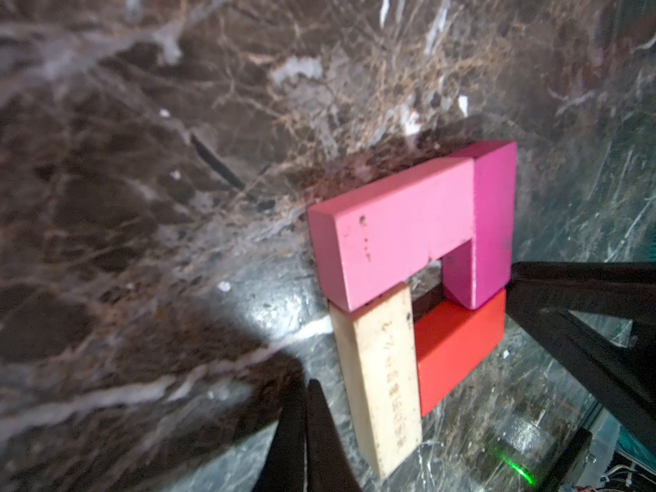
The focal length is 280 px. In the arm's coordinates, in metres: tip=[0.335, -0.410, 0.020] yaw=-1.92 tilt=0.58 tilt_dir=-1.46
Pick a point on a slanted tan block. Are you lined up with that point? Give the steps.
Slanted tan block: pixel (373, 333)
Where the gripper would land: (299, 390)
Offset right in the image ≈ 0.019 m
Offset up in the image ≈ 0.022 m
Image right, in the arm's axes = (cos(yaw), sin(yaw)) = (cos(-1.92), sin(-1.92)) = (-0.342, -0.940)
Image up, in the arm's axes = (-sin(yaw), cos(yaw)) = (0.940, -0.342)
Move = offset right × image right + offset up × image up = 0.019 × (-0.342, -0.940) + 0.022 × (0.940, -0.342) = (0.014, -0.025) m
New position = tip + move = (0.335, -0.410) + (0.014, -0.025) = (0.349, -0.435) m
Length of the move = √(0.014² + (-0.025)²) = 0.029 m
Lined up (within 0.02 m)? 0.029 ≥ 0.02, so no
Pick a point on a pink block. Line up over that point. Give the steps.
Pink block: pixel (390, 226)
Where the gripper would land: (299, 390)
Offset right in the image ≈ 0.021 m
Offset up in the image ≈ 0.056 m
Image right, in the arm's axes = (cos(yaw), sin(yaw)) = (cos(-1.92), sin(-1.92)) = (-0.342, -0.940)
Image up, in the arm's axes = (-sin(yaw), cos(yaw)) = (0.940, -0.342)
Move = offset right × image right + offset up × image up = 0.021 × (-0.342, -0.940) + 0.056 × (0.940, -0.342) = (0.045, -0.039) m
New position = tip + move = (0.335, -0.410) + (0.045, -0.039) = (0.380, -0.449) m
Length of the move = √(0.045² + (-0.039)²) = 0.060 m
Lined up before the move (within 0.02 m)? 0.060 ≥ 0.02, so no
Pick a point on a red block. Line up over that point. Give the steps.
Red block: pixel (455, 333)
Where the gripper would land: (299, 390)
Offset right in the image ≈ 0.064 m
Offset up in the image ≈ 0.008 m
Image right, in the arm's axes = (cos(yaw), sin(yaw)) = (cos(-1.92), sin(-1.92)) = (-0.342, -0.940)
Image up, in the arm's axes = (-sin(yaw), cos(yaw)) = (0.940, -0.342)
Move = offset right × image right + offset up × image up = 0.064 × (-0.342, -0.940) + 0.008 × (0.940, -0.342) = (-0.014, -0.063) m
New position = tip + move = (0.335, -0.410) + (-0.014, -0.063) = (0.321, -0.473) m
Length of the move = √((-0.014)² + (-0.063)²) = 0.065 m
Lined up before the move (within 0.02 m)? 0.065 ≥ 0.02, so no
